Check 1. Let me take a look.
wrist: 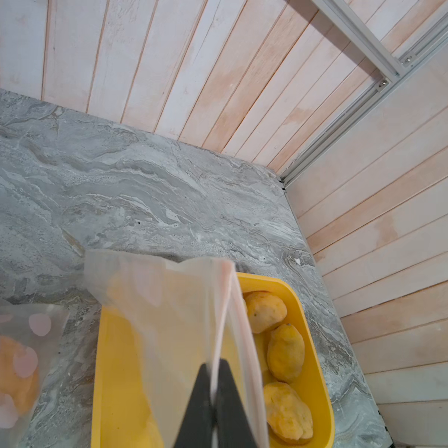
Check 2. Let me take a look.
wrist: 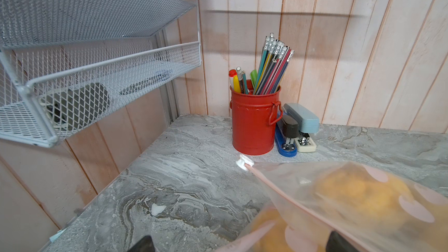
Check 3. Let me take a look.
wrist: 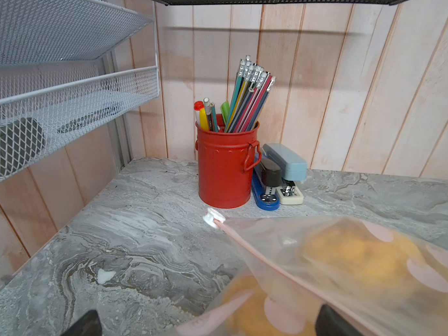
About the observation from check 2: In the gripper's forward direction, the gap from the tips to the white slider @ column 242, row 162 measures 8.3 inches.
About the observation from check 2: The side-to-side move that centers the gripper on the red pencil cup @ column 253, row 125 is 0.9 inches to the right.
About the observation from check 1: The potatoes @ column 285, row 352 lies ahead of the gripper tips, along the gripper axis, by 8.4 inches.
